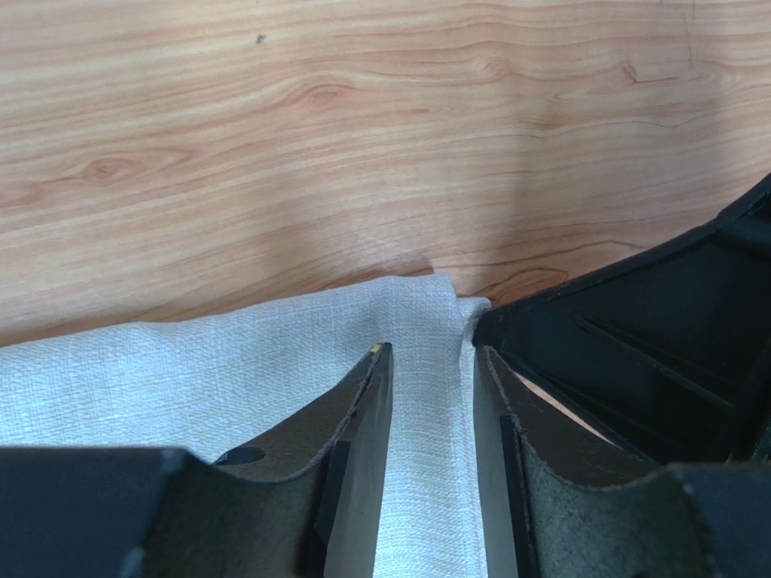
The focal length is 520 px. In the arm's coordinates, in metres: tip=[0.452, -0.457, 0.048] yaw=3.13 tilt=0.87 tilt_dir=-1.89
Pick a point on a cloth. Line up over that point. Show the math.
Cloth: at (190, 384)
Going straight down, the gripper lands at: (412, 349)
Gap right in the image ≈ -0.066 m
Gap up in the image ≈ -0.007 m
Image right, in the arm's axes = (cos(yaw), sin(yaw)) = (cos(3.13), sin(3.13)) = (-1.000, 0.012)
Image up, in the arm's axes = (-sin(yaw), cos(yaw)) = (-0.012, -1.000)
Move = gap right × image right + gap up × image up = -0.066 × (-1.000, 0.012) + (-0.007) × (-0.012, -1.000) = (0.066, 0.006) m
Target = tip + move = (0.452, -0.457) + (0.066, 0.006) = (0.518, -0.451) m
Length of the move = √(0.066² + 0.006²) = 0.066 m
Lined up before moving (within 0.02 m)? 0.066 ≥ 0.02, so no
